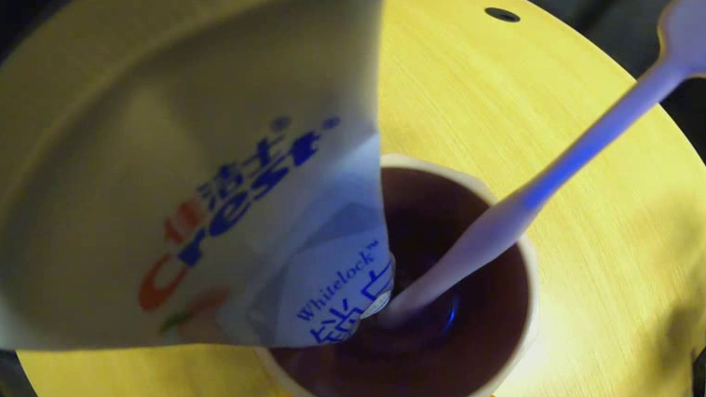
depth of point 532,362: 15.5 cm
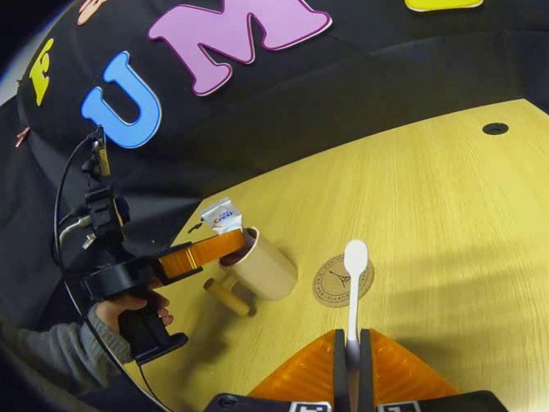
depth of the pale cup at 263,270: 32.5 cm
